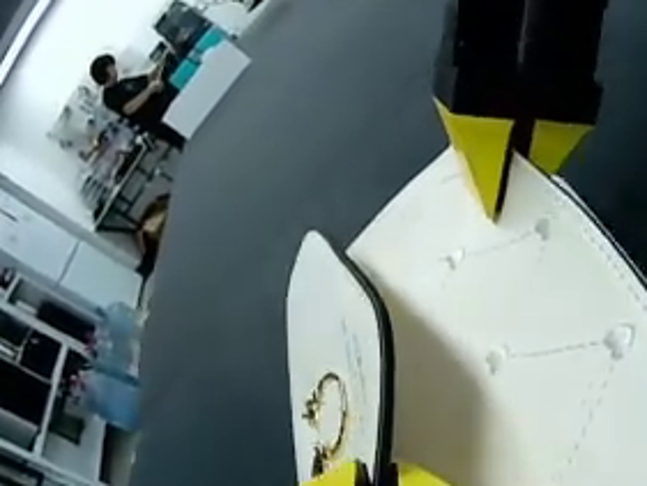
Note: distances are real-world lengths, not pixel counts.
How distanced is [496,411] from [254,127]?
28.86 inches

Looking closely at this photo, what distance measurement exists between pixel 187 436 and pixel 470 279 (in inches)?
12.71

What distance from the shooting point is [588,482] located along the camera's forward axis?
8.9cm

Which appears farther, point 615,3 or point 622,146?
point 615,3

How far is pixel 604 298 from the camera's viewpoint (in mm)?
106

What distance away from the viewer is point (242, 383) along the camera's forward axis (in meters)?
0.35

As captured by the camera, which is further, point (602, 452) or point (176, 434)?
point (176, 434)

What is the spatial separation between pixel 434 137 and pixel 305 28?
0.80 metres

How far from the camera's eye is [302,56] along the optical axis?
825 mm

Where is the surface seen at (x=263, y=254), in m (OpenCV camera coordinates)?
(-0.055, 0.010, 0.449)

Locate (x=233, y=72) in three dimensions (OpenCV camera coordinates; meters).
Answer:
(-0.291, -0.542, 1.470)

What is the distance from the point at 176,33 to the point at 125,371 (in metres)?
3.37

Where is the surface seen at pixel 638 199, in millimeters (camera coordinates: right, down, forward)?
(128, -21, 170)

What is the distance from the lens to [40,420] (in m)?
2.97

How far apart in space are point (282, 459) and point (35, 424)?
3520 mm

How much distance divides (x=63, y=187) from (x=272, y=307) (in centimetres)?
555.3

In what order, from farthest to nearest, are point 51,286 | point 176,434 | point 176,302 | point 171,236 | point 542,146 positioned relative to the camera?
point 51,286
point 171,236
point 176,302
point 176,434
point 542,146

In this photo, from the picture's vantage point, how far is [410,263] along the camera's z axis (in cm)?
17.1

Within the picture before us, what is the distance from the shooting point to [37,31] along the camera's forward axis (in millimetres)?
4521

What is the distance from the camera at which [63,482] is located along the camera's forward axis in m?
2.61

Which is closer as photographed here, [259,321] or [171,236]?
[259,321]

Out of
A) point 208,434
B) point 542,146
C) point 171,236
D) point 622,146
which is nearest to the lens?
point 542,146

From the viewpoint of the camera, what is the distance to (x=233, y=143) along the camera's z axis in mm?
855
